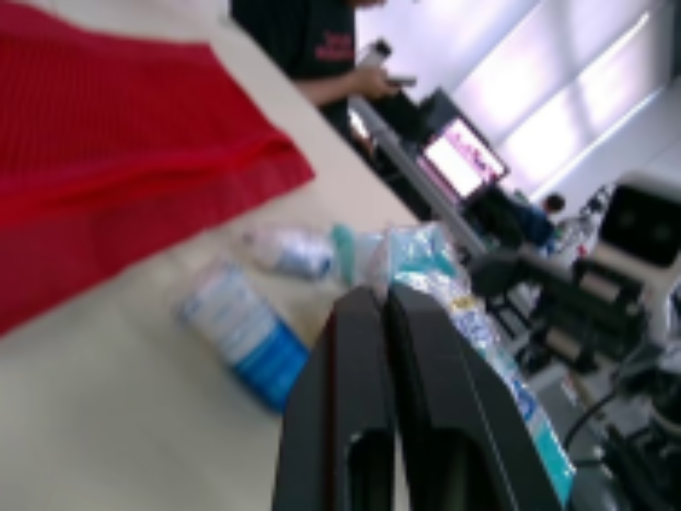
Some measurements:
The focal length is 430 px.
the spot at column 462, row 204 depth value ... 135.2cm
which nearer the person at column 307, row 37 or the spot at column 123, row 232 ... the spot at column 123, row 232
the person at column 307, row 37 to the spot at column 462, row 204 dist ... 71.1cm
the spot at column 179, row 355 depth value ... 18.6cm
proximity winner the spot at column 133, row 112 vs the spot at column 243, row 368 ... the spot at column 243, row 368
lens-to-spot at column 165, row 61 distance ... 36.1cm
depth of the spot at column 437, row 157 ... 136.3cm
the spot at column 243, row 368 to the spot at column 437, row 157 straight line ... 127.1cm
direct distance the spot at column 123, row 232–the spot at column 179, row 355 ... 6.3cm
